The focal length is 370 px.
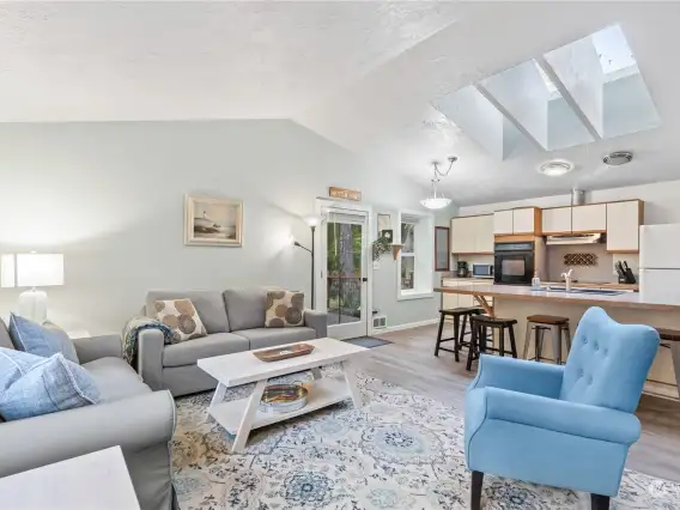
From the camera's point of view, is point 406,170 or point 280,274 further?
point 406,170

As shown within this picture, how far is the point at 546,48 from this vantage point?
9.43 feet

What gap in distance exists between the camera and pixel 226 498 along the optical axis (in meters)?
1.88

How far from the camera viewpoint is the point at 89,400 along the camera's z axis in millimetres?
1512

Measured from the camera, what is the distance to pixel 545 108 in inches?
170

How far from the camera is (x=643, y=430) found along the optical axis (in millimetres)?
2537

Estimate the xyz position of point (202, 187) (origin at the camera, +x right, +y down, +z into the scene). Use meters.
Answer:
(-1.51, -0.75, 4.20)

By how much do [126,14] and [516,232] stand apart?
5.61 metres

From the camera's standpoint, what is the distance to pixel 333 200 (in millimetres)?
5289

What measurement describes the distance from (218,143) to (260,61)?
178 centimetres

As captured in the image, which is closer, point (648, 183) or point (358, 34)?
point (358, 34)

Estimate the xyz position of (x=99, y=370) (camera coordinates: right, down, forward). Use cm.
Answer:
(-154, 74, 247)

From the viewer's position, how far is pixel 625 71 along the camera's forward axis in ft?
12.0

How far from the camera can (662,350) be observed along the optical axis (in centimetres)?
307

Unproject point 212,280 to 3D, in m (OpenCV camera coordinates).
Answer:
(-1.44, 0.29, 4.30)

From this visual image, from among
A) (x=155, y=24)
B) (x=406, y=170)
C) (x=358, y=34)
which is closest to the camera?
(x=155, y=24)

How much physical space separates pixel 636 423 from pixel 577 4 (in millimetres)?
2581

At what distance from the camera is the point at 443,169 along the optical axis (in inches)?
217

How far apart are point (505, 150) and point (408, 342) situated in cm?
290

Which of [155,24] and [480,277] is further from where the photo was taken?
[480,277]

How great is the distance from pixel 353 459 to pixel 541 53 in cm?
329

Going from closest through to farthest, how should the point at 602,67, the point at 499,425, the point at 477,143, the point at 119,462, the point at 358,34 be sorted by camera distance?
the point at 119,462, the point at 499,425, the point at 358,34, the point at 602,67, the point at 477,143

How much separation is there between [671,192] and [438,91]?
3488mm
